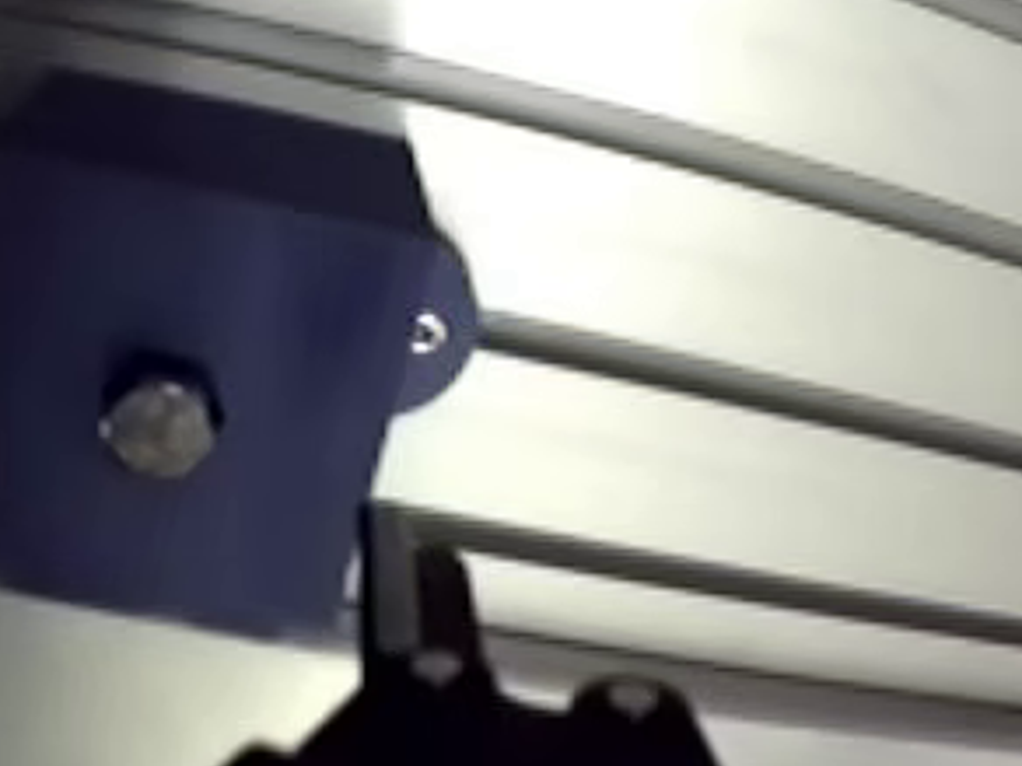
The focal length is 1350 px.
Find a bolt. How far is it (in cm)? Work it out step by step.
Pixel: (159, 428)
Edges: (125, 464), (199, 390)
Size in pixels = √((199 - 125)² + (464 - 390)²) = 105 px
True size ≈ 1.7 cm
Distance = focal length · true size / size in pixels = 1350 · 1.7 / 105 = 21.9 cm
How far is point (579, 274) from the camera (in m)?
0.284
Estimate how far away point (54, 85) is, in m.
0.248
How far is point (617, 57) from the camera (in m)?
0.264
